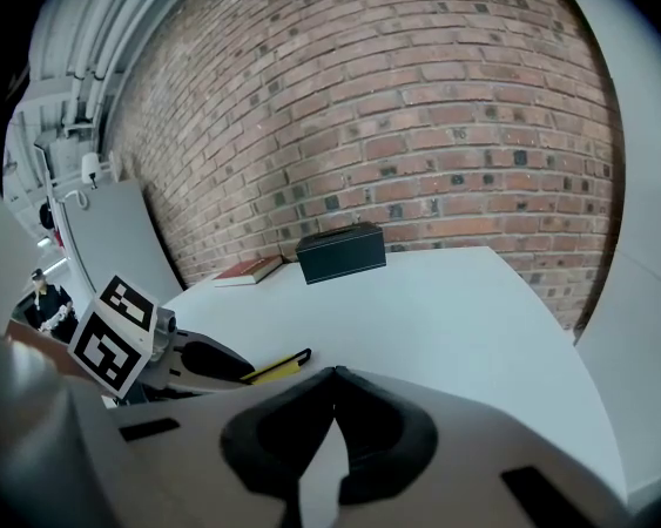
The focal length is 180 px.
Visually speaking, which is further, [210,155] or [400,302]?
[210,155]

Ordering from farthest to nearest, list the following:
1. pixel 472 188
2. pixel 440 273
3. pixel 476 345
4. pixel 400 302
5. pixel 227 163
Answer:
1. pixel 227 163
2. pixel 472 188
3. pixel 440 273
4. pixel 400 302
5. pixel 476 345

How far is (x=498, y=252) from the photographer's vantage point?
38.6 cm

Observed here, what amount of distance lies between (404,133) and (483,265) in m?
0.360

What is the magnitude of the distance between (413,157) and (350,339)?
0.441 metres

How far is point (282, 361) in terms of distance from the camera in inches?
7.82

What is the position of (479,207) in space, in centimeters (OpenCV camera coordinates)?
(38.3, -15.5, 36.7)

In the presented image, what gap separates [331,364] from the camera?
0.202m

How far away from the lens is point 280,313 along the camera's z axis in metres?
0.345

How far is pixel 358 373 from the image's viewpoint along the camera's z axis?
9.3 cm

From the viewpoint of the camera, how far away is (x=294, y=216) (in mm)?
572

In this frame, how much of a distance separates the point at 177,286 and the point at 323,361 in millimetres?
1201

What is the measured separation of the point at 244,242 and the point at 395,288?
618 millimetres

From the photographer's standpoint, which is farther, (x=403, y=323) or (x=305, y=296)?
(x=305, y=296)

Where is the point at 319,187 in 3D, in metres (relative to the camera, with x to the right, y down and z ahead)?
(-0.032, -0.226, 0.502)

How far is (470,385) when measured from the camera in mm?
120

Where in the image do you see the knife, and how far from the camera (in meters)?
(269, 369), 0.190 meters

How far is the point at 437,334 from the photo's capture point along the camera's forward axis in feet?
0.631
